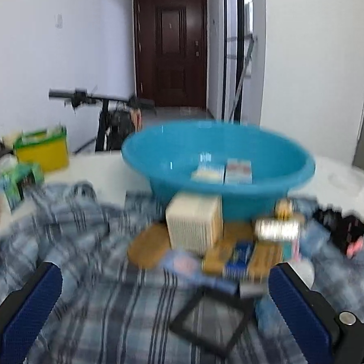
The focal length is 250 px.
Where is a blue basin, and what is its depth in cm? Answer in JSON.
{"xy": [219, 165], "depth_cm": 55.8}
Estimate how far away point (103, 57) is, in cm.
206.7
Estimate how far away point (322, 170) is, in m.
0.575
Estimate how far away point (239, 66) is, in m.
2.364
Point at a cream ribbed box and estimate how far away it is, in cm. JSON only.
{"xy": [193, 220], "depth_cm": 29.1}
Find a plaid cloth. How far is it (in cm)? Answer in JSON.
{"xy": [125, 357], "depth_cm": 20.8}
